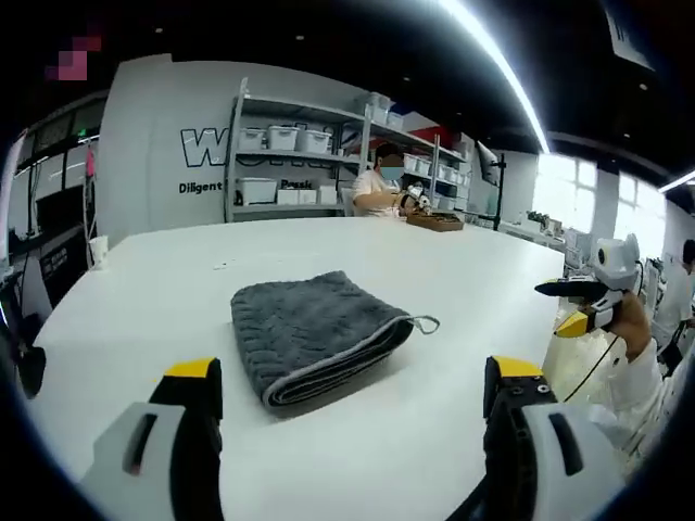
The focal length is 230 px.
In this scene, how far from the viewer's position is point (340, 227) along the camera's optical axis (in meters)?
1.071

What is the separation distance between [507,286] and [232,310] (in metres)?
0.632

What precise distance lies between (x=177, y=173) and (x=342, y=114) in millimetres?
2016

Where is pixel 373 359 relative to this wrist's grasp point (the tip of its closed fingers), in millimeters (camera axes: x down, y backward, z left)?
(55, -104, -25)

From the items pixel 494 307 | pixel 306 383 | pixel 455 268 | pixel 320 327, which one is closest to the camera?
pixel 306 383

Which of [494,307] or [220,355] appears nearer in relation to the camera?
[220,355]

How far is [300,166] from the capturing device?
9.157ft

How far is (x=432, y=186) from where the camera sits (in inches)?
135.26

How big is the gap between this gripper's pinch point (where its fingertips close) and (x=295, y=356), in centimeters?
9.9

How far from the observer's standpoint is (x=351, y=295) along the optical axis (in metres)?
0.324

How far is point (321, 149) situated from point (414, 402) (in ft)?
8.206

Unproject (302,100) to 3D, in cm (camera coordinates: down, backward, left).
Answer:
(-212.7, -245.0, 65.8)

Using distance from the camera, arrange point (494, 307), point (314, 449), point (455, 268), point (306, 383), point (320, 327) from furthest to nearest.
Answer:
point (455, 268)
point (494, 307)
point (320, 327)
point (306, 383)
point (314, 449)

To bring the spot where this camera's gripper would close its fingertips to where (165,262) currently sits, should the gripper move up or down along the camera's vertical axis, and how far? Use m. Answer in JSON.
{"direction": "up", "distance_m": 0.047}

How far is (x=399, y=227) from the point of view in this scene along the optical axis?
1.207 m

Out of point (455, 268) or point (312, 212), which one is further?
point (312, 212)

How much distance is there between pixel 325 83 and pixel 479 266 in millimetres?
3263

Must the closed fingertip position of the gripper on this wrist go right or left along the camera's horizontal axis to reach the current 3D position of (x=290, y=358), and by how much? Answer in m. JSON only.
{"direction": "left", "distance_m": 0.055}

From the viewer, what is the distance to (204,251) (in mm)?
591

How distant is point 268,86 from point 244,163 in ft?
3.572

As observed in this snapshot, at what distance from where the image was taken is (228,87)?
1.843 meters

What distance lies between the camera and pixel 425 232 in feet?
3.728

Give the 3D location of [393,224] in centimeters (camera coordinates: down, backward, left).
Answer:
(-21.4, -131.9, -24.4)

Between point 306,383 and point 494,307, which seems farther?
point 494,307

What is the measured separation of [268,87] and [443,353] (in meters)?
3.192

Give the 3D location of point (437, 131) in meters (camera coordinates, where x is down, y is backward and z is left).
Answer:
(-2.785, -4.150, -1.838)

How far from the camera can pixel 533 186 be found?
4.106 m
